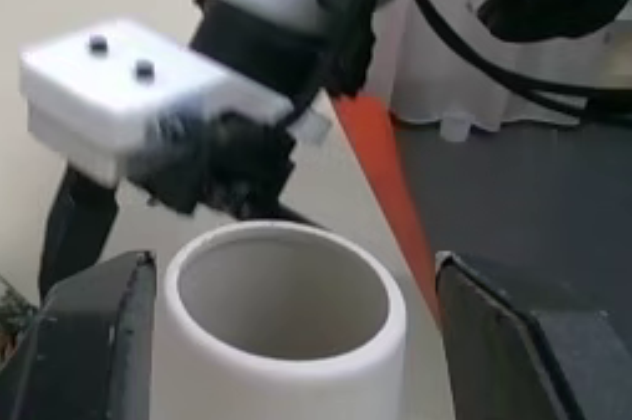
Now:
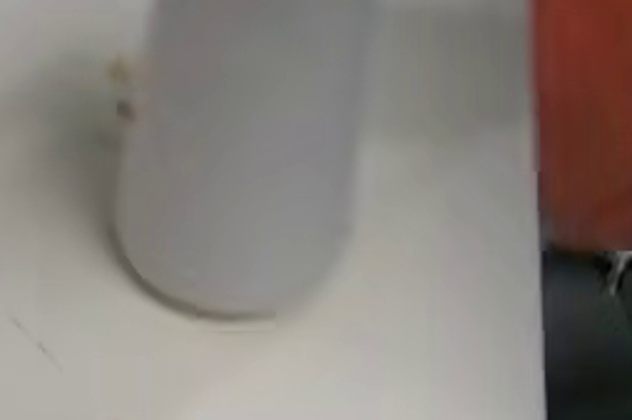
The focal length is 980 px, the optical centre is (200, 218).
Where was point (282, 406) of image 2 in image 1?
out of view
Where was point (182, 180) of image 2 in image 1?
out of view
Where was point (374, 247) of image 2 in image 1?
out of view
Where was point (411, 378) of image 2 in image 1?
out of view
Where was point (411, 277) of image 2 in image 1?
out of view
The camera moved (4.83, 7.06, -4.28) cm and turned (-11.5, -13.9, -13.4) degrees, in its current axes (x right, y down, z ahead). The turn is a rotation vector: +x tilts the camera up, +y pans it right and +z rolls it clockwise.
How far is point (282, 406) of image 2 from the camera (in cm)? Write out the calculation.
Match in image 1: out of view, so can't triangulate
Estimated depth: about 30.6 cm
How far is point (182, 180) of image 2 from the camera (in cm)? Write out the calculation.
Match in image 1: out of view, so can't triangulate
Estimated depth: about 28.6 cm
